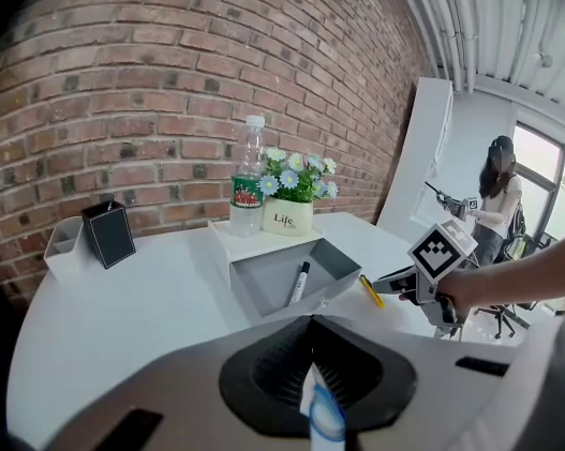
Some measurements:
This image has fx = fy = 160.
Of the spot at <237, 110> and the spot at <227, 251>, the one nearer the lens is the spot at <227, 251>.
Of the spot at <293, 264> and the spot at <237, 124>, the one nearer the lens is the spot at <293, 264>.
The spot at <164, 227> sits 43.3 centimeters from the camera.
The distance from the camera to the spot at <204, 126> is 38.9 centimeters.
Relative to the camera, the spot at <187, 154> sits at a depth of 39.8 centimeters.
